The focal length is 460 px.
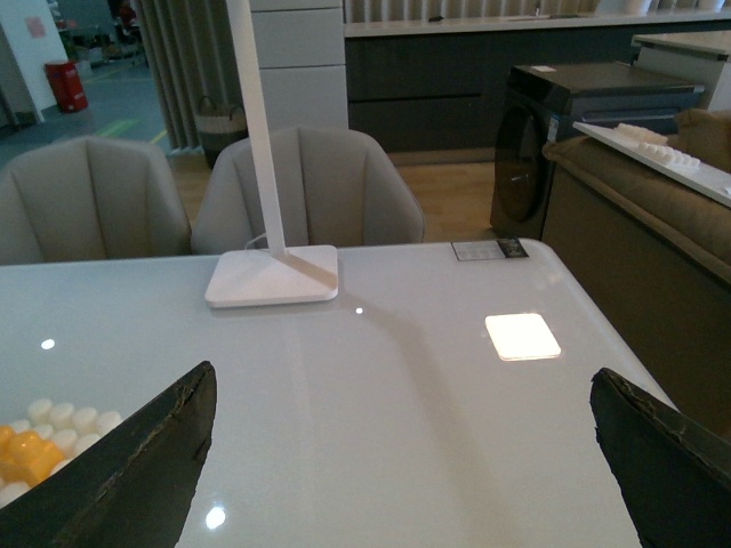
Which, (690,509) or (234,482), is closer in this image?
(690,509)

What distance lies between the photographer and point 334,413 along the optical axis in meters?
0.56

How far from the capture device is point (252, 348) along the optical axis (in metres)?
0.67

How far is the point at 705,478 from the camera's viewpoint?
0.07m

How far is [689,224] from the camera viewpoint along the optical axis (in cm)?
116.6

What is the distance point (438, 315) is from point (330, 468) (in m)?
0.32

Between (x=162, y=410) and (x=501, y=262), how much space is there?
845mm

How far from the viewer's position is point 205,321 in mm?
732

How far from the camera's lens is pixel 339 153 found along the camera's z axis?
3.464 ft

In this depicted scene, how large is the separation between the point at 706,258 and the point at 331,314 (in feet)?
3.16

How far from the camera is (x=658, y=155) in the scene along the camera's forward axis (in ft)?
4.57

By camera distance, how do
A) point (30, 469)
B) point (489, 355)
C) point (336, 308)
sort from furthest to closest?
point (336, 308), point (489, 355), point (30, 469)

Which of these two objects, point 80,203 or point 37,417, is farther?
point 80,203

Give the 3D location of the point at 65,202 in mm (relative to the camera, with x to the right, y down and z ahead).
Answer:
(-673, -172, 1012)

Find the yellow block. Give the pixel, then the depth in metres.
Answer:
(24, 453), 0.461 metres

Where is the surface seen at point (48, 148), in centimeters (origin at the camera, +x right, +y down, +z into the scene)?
(-69.7, -28.7, 99.0)

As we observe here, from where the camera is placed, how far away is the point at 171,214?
0.99 meters

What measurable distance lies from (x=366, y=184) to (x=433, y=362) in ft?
1.83
